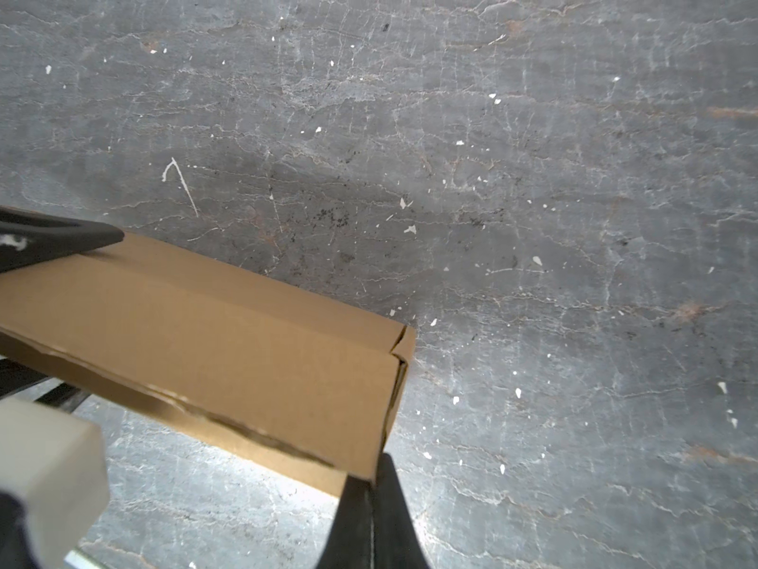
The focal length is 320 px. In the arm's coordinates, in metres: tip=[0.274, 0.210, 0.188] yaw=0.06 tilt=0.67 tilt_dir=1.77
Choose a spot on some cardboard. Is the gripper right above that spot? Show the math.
Cardboard: pixel (127, 293)
Where the gripper would land: (394, 392)
Gap right in the picture ≈ -0.095 m
Gap up in the picture ≈ 0.053 m
Picture right, in the arm's axes = (cos(yaw), sin(yaw)) = (cos(0.06), sin(0.06)) = (0.998, 0.060)
Picture up, in the arm's axes = (-sin(yaw), cos(yaw)) = (-0.060, 0.998)
Move = gap right × picture right + gap up × picture up = -0.095 × (0.998, 0.060) + 0.053 × (-0.060, 0.998) = (-0.098, 0.047) m
Goal = tip + move = (0.274, 0.210) + (-0.098, 0.047) = (0.176, 0.257) m
Distance to move = √((-0.098)² + 0.047²) = 0.109 m
Lined up (within 0.02 m)? 0.109 ≥ 0.02, so no
